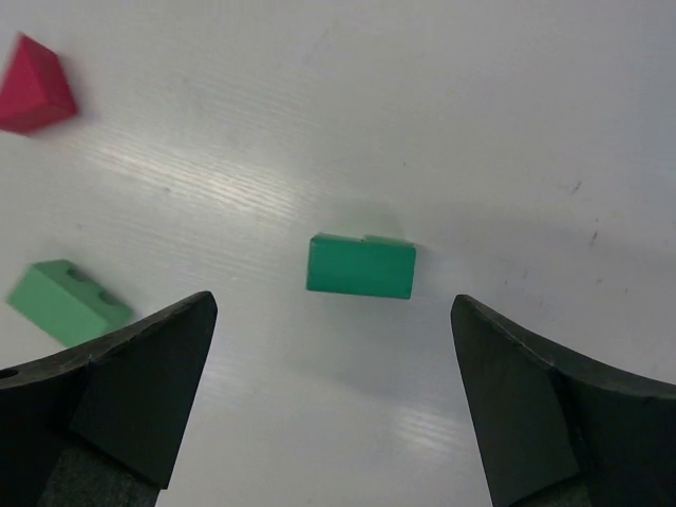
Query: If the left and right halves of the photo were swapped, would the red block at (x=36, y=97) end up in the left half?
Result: No
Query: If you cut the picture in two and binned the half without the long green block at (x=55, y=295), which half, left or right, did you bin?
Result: Right
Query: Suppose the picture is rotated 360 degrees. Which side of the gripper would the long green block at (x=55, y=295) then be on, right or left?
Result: Left
